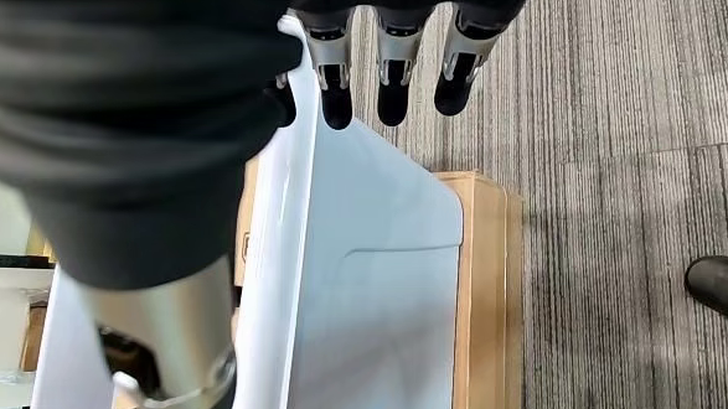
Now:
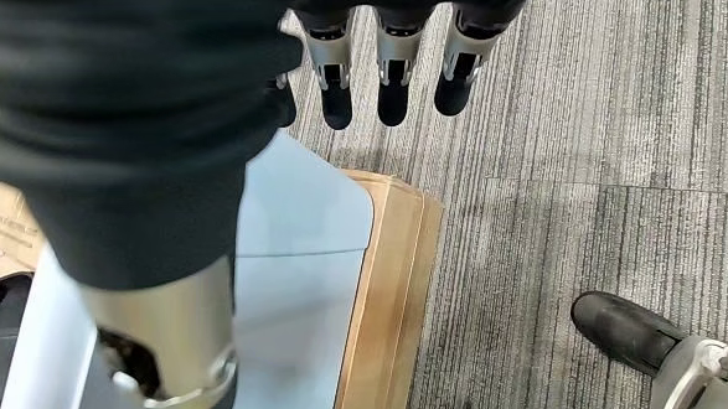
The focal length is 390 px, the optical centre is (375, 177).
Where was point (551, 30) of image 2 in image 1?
[600, 11]
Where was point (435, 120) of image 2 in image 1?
[497, 119]
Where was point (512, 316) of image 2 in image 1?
[620, 298]
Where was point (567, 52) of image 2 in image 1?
[622, 28]
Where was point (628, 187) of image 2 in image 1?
[719, 145]
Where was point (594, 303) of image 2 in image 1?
[709, 268]
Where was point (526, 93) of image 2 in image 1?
[587, 75]
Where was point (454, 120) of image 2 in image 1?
[517, 115]
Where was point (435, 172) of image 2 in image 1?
[507, 168]
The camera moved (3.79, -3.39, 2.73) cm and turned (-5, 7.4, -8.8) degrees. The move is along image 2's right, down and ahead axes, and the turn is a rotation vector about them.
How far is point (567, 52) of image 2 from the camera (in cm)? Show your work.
In image 1: (622, 28)
Lens distortion: small
Corrected for the turn = (622, 28) rotated by (5, -7.4, 8.8) degrees = (584, 35)
Disparity in x = 584 - 567 = 17 px
Pixels from centre = 584 - 375 = 209 px
Depth = (focal length * move right - pixels from centre * move ahead) / disparity = (390 * 3.79 - 209 * 2.73) / 17 = (1478.1 - 570.57) / 17 = 907.53 / 17 = 53.4 cm
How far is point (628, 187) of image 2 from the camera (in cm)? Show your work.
In image 1: (719, 145)
Lens distortion: small
Corrected for the turn = (719, 145) rotated by (5, -7.4, 8.8) degrees = (643, 160)
Disparity in y = 160 - 187 = -27 px
Pixels from centre = 160 - 177 = -17 px
Depth = (focal length * move down - pixels from centre * move ahead) / disparity = (390 * (-3.39) - (-17) * 2.73) / (-27) = (-1322.1 - (-46.41)) / (-27) = -1275.69 / (-27) = 47.2 cm
